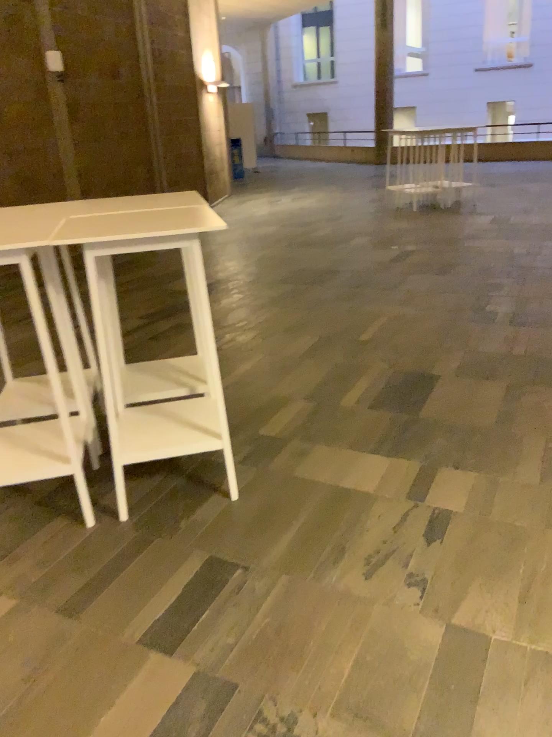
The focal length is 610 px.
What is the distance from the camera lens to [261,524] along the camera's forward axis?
2.47m

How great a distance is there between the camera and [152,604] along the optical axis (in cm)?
209

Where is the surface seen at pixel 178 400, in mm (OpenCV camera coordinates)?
(-464, 191, 2957)

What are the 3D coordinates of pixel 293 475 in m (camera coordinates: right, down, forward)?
(0.08, 0.52, 2.81)

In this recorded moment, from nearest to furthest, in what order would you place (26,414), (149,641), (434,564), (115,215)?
(149,641)
(434,564)
(115,215)
(26,414)

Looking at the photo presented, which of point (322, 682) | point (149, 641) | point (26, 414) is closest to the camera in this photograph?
point (322, 682)

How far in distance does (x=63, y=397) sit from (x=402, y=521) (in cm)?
145

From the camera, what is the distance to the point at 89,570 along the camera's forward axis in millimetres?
2287

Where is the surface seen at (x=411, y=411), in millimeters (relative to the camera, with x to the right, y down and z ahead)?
(735, 276, 3311)

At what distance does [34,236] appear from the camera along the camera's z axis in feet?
7.31

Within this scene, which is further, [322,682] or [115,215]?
[115,215]

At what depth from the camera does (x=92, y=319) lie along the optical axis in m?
2.63

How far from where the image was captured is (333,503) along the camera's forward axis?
2574 mm

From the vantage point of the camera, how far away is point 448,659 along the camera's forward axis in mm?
1805

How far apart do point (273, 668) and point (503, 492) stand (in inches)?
49.3

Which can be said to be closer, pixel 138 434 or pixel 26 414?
pixel 138 434

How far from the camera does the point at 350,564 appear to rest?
7.27ft

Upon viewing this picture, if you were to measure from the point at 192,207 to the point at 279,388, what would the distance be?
1.50 meters

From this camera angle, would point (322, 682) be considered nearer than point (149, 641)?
Yes

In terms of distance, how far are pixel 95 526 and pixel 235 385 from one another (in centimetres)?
143

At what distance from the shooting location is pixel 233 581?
2.17 meters

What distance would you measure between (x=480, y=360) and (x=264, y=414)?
150 centimetres

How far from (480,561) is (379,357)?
2015mm
